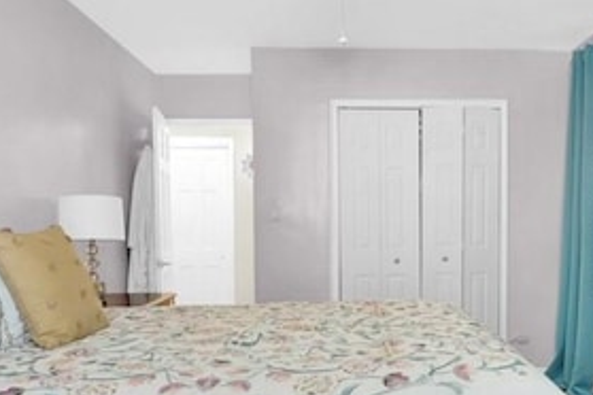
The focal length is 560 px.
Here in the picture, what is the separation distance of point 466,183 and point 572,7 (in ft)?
4.87

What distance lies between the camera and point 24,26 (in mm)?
3143

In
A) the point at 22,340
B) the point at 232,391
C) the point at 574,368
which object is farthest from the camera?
the point at 574,368

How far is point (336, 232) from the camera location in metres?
4.31

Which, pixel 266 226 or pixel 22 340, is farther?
pixel 266 226

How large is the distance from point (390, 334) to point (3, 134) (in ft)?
6.95

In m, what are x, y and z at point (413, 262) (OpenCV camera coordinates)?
(0.95, 0.52, 4.27)

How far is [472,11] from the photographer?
3.44 meters

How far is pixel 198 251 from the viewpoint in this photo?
20.3 feet

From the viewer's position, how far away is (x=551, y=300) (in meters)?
4.06

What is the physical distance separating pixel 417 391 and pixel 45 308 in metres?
1.36

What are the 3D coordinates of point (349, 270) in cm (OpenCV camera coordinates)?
(45, 58, 431)

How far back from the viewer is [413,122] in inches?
169

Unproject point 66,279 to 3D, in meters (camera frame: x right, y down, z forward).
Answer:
(-0.82, 0.31, 2.22)

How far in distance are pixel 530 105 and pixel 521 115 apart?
11 cm

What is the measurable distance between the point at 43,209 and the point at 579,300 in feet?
11.1

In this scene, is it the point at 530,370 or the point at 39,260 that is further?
the point at 39,260

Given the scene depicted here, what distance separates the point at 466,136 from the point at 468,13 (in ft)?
3.43

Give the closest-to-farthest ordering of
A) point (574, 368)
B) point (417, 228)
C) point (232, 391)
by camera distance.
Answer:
point (232, 391)
point (574, 368)
point (417, 228)

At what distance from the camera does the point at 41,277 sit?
211 cm

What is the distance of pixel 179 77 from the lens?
5191 mm

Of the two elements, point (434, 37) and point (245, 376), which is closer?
point (245, 376)

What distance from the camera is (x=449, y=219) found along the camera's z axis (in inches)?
167
